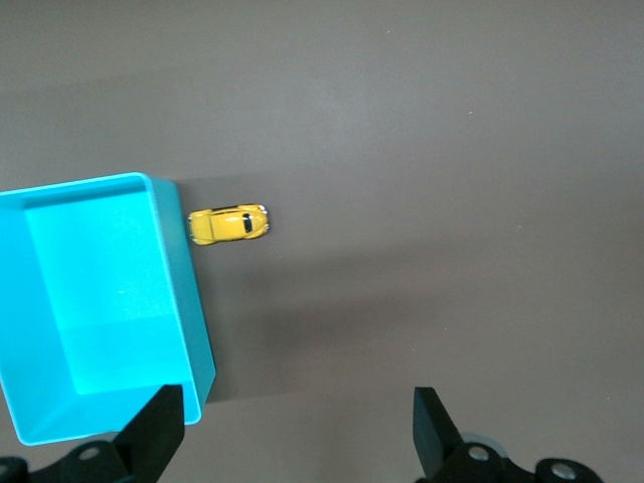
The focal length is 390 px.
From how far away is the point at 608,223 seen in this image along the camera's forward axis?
21.15 inches

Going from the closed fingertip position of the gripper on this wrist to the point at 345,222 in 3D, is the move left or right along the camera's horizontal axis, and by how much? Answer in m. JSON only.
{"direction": "right", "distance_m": 0.039}

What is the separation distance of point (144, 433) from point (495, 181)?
51.8 cm

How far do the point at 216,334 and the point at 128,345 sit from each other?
0.131 m

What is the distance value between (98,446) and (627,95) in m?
0.654

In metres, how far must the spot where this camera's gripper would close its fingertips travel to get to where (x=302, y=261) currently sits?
0.388

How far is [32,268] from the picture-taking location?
528 millimetres

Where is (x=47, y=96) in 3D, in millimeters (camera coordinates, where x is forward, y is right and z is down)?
(504, -362, -195)

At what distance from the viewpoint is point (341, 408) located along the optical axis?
0.596m

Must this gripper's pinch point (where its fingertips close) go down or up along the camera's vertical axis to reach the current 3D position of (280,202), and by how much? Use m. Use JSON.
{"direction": "up", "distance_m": 0.121}

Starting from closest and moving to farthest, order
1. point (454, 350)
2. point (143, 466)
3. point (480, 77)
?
point (143, 466), point (480, 77), point (454, 350)

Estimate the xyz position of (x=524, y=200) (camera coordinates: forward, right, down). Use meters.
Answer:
(0.531, 0.273, -0.062)

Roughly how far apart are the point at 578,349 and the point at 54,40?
83.5 cm

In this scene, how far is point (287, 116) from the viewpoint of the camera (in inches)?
20.05

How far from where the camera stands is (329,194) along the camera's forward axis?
53.1 centimetres

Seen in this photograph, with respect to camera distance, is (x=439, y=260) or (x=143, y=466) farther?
(x=439, y=260)

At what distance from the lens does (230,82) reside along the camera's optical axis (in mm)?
501

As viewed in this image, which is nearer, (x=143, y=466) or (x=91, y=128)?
(x=143, y=466)

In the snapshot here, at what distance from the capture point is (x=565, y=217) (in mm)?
536

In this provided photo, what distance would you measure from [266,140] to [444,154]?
0.237 metres

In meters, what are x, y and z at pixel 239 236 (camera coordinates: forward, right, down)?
(0.518, -0.113, -0.012)

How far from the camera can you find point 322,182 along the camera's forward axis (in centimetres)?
52.7

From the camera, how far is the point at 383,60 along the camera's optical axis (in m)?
0.495

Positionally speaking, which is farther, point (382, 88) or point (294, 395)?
point (294, 395)

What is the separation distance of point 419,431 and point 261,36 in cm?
49.4

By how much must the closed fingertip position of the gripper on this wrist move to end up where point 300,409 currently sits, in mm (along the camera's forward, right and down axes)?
(432, -28, 188)

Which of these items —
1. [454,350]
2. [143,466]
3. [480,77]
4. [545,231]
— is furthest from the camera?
[454,350]
